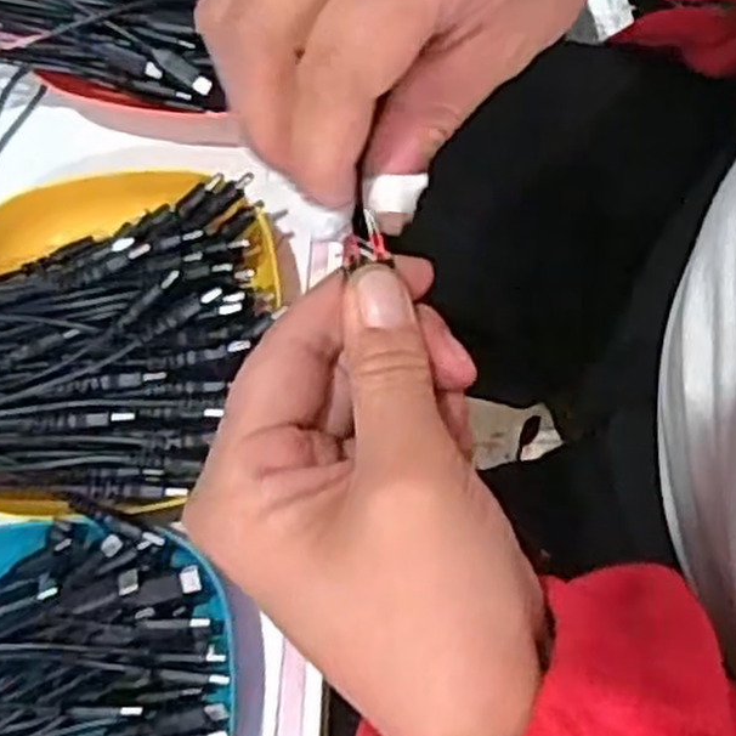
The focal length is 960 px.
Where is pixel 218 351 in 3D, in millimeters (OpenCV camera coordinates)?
(-57, -8, 383)

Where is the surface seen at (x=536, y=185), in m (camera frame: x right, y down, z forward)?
(0.089, -0.097, 0.490)

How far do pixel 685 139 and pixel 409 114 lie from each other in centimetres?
28.4

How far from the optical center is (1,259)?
17.06 inches

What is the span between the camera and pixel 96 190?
16.50 inches

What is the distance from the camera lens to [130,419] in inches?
15.33

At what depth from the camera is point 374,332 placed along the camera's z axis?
0.790 feet

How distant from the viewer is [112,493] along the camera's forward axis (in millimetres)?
385

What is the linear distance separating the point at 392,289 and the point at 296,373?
32 millimetres

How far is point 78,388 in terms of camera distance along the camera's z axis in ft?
1.281

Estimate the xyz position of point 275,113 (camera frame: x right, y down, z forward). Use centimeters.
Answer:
(-2.2, -6.2, 22.9)

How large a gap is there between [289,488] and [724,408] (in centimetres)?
16.0

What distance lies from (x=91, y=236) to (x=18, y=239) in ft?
0.096

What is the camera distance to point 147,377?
39.1 cm

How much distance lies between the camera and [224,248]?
398 mm

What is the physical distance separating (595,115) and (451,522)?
1.117ft

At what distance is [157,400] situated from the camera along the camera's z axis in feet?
1.281

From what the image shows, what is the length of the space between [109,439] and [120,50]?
0.163m
